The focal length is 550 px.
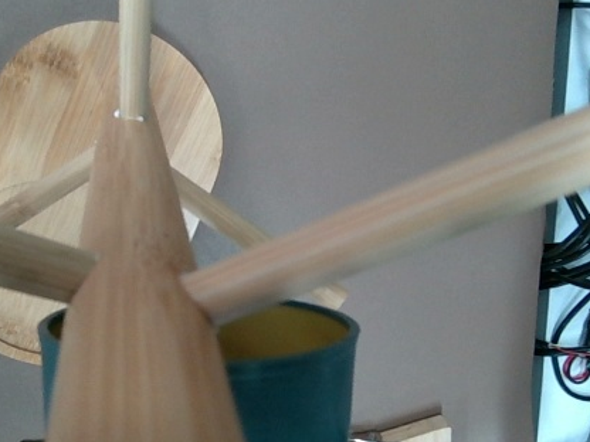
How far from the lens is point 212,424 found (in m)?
0.06

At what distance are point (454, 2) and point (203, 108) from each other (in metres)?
0.16

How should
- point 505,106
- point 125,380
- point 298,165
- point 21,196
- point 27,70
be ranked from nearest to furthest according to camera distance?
point 125,380
point 21,196
point 27,70
point 298,165
point 505,106

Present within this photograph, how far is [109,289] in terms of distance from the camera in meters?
0.08

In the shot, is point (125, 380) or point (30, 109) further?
point (30, 109)

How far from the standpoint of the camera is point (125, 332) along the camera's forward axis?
6.9 cm

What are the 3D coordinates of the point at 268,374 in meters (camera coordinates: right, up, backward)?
(-0.005, -0.028, -0.099)

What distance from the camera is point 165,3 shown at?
0.961ft

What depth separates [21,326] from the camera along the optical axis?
12.86 inches

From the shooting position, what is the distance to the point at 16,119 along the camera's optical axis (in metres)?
0.28

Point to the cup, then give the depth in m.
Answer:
(298, 417), 0.104 m

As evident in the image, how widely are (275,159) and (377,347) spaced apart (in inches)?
6.95

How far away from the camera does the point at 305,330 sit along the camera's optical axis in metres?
0.16

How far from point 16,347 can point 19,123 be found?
0.14 meters

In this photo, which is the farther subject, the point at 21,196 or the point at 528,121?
the point at 528,121

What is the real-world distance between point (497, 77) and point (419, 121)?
0.06 m

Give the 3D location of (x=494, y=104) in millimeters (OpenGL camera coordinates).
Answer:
(127, 75, -373)

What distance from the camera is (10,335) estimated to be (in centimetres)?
32.7
